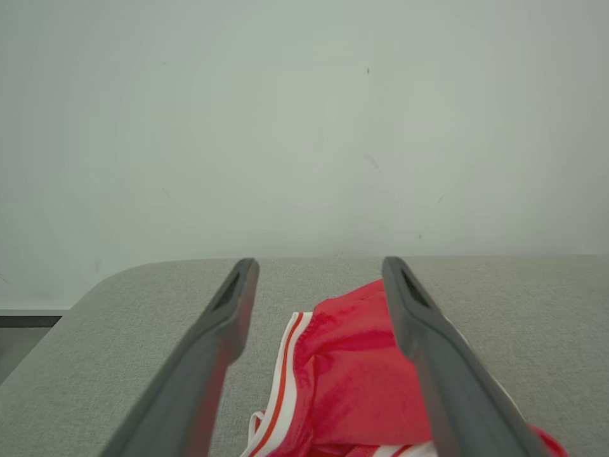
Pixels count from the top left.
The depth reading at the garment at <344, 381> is 19 cm.
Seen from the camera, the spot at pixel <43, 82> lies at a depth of 58 cm.
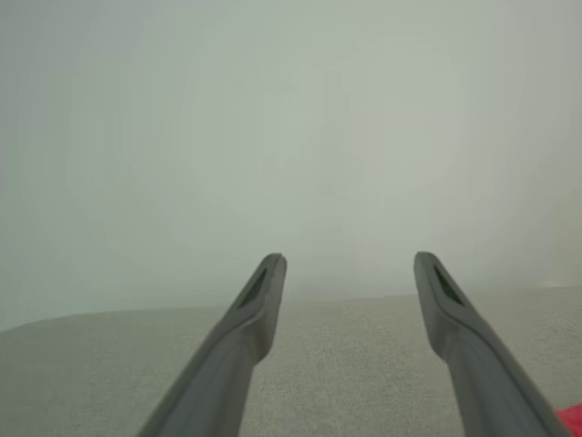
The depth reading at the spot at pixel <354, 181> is 60 cm.
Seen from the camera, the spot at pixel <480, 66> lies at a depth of 54 cm.
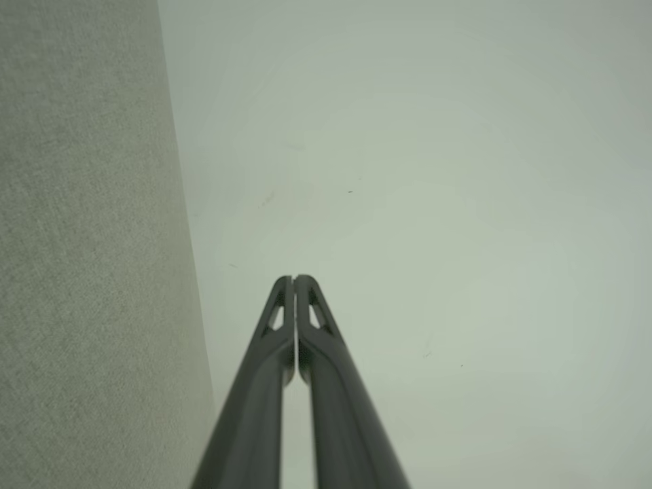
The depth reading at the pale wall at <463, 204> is 72 cm.
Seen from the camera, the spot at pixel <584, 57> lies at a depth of 62 cm.
